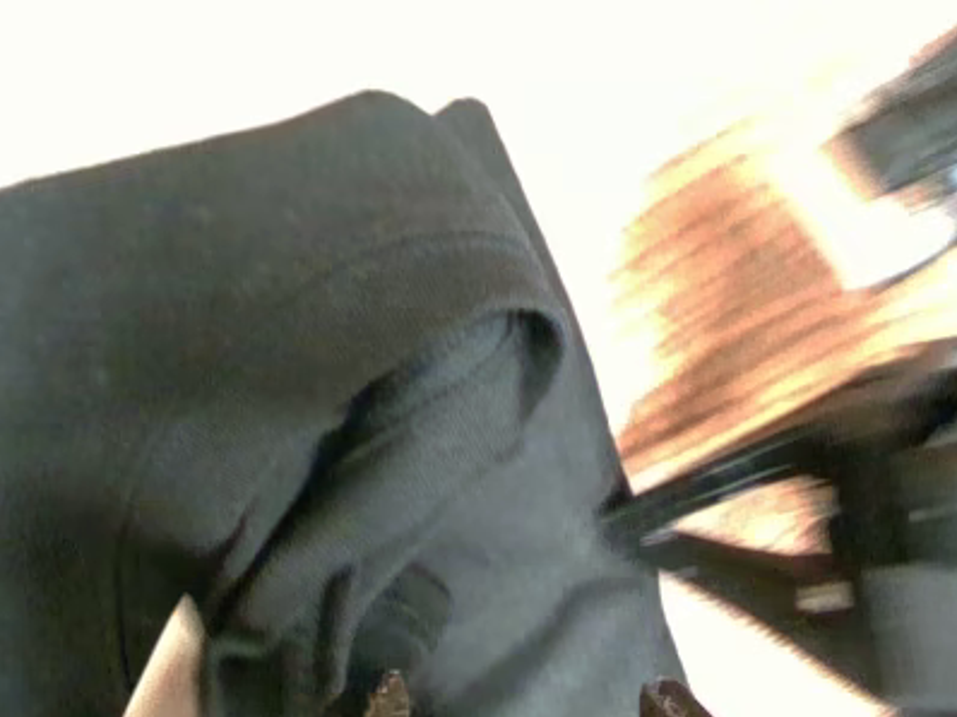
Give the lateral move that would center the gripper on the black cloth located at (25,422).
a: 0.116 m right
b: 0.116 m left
b
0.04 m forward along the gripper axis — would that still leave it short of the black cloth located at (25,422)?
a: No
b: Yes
b
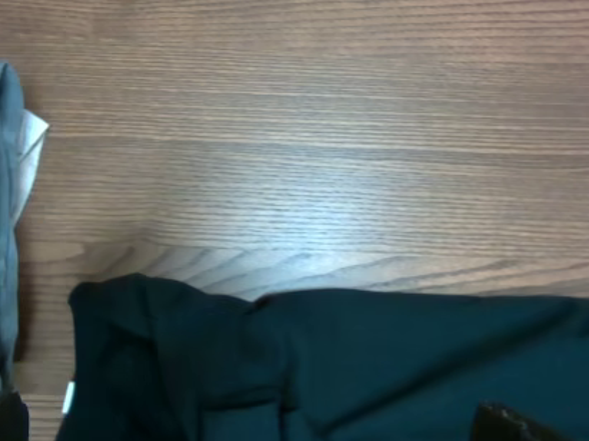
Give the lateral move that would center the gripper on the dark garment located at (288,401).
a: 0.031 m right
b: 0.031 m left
a
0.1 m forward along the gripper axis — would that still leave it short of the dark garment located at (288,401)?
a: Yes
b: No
a
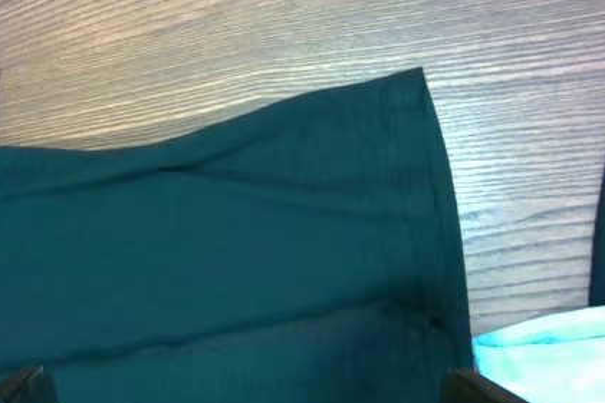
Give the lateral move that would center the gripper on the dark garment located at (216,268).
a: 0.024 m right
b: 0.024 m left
b
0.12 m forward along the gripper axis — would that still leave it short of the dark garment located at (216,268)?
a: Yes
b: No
a
